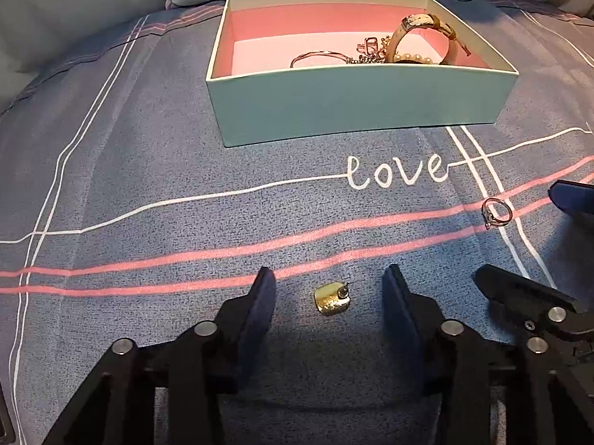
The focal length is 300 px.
In this photo, which way must the teal box located at <355, 103> travel vertically to reach the small gold earring: up or down? Down.
if the fingers only open to 3 cm, is the small gold earring narrow enough for them? Answer yes or no. Yes.
